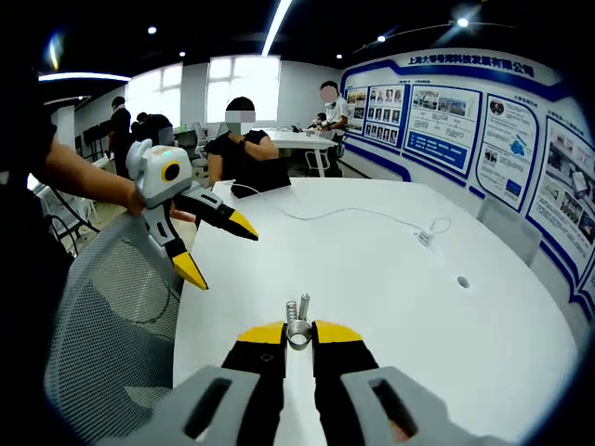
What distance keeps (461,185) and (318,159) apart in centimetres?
172.6

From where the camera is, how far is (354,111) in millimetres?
3459

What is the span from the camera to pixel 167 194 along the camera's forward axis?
20.6 cm

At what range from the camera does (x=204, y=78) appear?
3.013 metres

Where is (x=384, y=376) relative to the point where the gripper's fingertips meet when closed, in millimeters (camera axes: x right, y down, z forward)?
(24, -12, -78)

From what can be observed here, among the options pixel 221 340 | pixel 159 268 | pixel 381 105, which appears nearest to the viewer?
pixel 221 340

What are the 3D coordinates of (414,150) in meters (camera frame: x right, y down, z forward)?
(1.584, -1.120, 2.248)

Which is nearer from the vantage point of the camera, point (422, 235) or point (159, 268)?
point (159, 268)

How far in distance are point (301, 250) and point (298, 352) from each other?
8.89 inches

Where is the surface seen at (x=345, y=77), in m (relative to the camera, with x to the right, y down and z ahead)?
(1.033, -3.544, 3.453)

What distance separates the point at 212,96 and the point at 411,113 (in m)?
3.992

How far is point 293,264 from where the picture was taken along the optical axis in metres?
0.379

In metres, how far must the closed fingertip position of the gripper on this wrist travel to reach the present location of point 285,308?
0.179

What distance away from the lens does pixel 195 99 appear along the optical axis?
3.227 metres

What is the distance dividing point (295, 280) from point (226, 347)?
0.560 ft

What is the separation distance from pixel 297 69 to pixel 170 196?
15.924 ft

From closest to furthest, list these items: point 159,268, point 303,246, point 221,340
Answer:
point 221,340, point 159,268, point 303,246

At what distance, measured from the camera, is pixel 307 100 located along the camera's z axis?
151.35 inches

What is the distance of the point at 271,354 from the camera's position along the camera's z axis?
0.068 meters

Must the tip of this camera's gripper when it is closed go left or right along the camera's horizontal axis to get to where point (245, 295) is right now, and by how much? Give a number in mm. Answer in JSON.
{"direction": "left", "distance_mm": 95}

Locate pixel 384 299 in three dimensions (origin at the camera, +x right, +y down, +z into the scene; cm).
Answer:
(15.0, 12.5, 31.3)

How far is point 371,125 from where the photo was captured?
3.050 meters

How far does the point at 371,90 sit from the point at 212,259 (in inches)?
151.52

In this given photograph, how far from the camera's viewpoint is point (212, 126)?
3.697m

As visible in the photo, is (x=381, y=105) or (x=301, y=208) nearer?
(x=301, y=208)

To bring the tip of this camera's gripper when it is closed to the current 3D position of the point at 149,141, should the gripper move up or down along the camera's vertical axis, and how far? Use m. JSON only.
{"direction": "up", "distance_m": 0.177}

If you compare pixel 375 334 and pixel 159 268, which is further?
pixel 159 268
